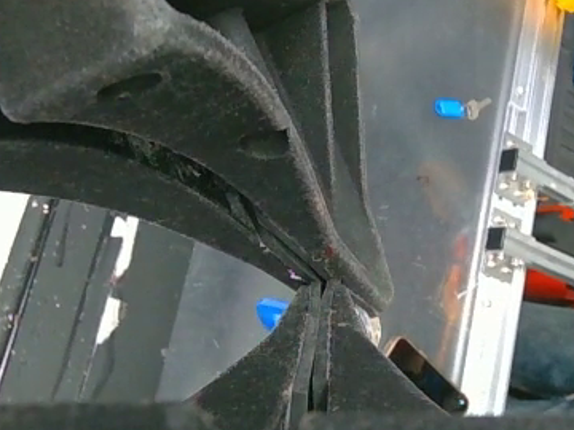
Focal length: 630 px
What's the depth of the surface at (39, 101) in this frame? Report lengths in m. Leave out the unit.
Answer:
0.068
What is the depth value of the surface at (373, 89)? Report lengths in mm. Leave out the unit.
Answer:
711
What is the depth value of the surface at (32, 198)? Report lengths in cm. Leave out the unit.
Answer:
52.2
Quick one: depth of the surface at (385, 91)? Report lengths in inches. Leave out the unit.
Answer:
28.3
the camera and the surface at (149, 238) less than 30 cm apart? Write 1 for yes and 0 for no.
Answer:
0
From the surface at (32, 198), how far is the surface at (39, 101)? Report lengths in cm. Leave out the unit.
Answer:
48.7
